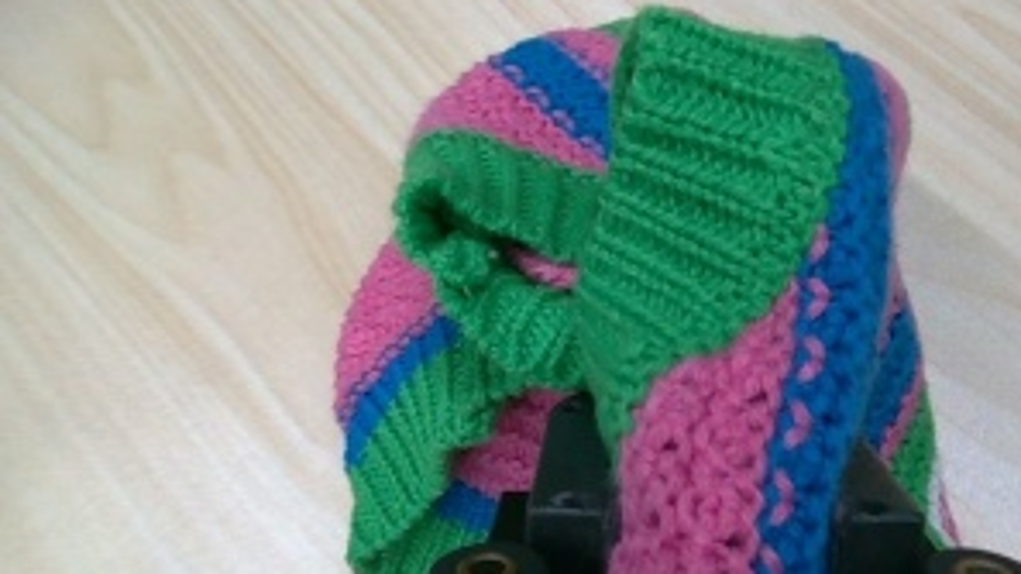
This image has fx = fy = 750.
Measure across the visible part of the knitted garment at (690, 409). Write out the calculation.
Real span: about 9.1 cm
Endpoints: (342, 420), (926, 402)
Apparent span = sqrt((926 - 342)^2 + (420 - 402)^2) = 584 px
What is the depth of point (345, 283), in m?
0.19
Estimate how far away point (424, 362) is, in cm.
11.1
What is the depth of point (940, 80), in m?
0.18
